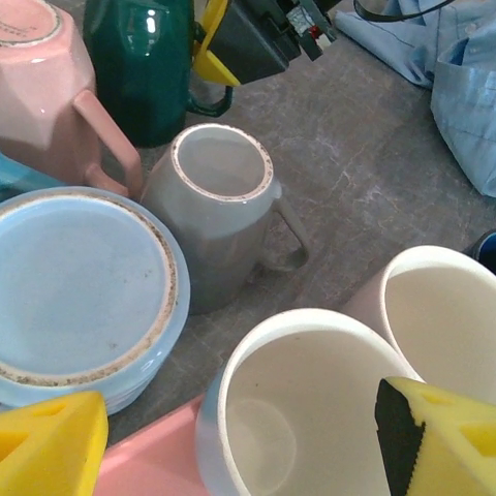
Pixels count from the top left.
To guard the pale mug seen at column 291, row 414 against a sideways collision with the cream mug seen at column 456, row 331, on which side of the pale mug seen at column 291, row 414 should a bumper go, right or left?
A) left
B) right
B)
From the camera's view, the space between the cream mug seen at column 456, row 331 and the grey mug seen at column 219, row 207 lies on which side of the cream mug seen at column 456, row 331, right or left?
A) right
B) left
B)
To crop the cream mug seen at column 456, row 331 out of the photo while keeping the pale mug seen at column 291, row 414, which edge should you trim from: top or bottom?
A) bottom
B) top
B)
